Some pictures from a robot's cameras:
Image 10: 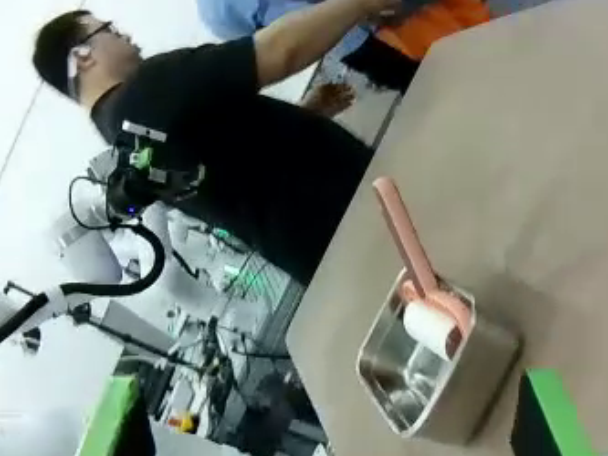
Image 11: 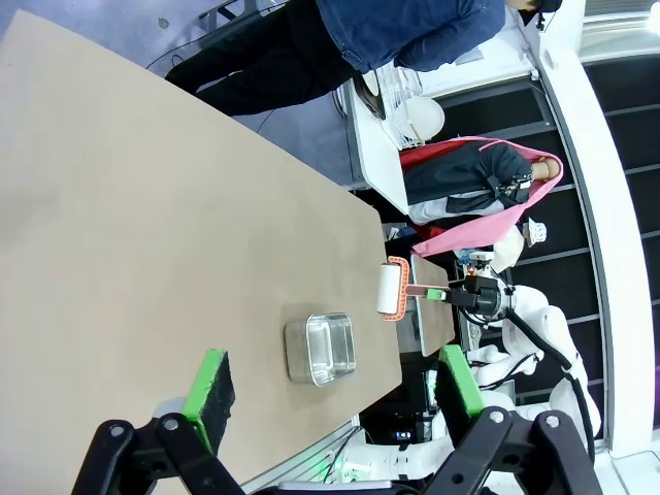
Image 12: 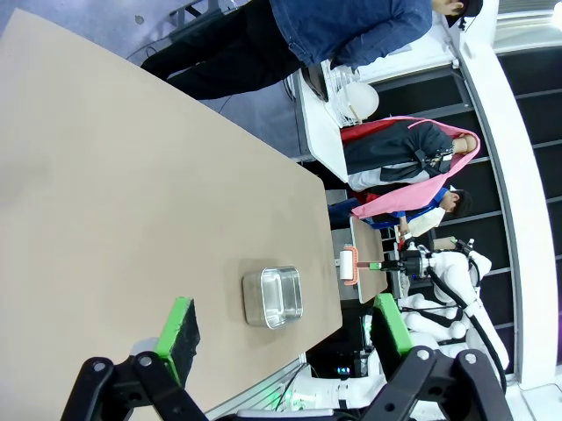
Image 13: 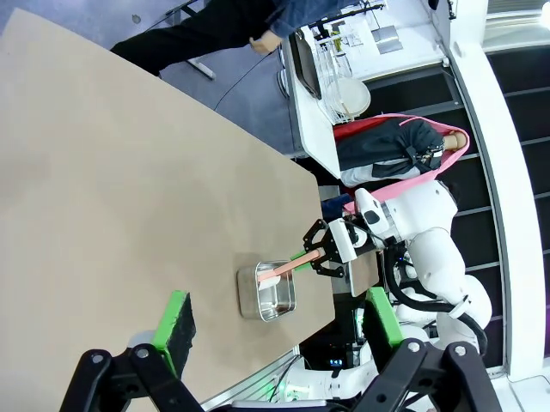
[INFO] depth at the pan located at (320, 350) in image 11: 67.4 centimetres.
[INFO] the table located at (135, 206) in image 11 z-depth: 41.1 centimetres.
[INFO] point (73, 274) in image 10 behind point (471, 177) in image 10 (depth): 37.2 centimetres.
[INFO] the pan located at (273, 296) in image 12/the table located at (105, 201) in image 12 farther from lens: The pan.
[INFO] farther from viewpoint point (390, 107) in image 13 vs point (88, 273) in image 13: Point (390, 107) in image 13.
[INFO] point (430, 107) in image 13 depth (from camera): 442.4 centimetres.
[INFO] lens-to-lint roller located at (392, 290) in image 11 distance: 75.1 centimetres.
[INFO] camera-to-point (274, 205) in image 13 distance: 87.8 centimetres.
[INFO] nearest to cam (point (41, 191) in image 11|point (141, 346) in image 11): Point (41, 191) in image 11.
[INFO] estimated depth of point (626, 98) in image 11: 352.7 centimetres.
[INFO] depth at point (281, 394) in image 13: 95.6 centimetres.
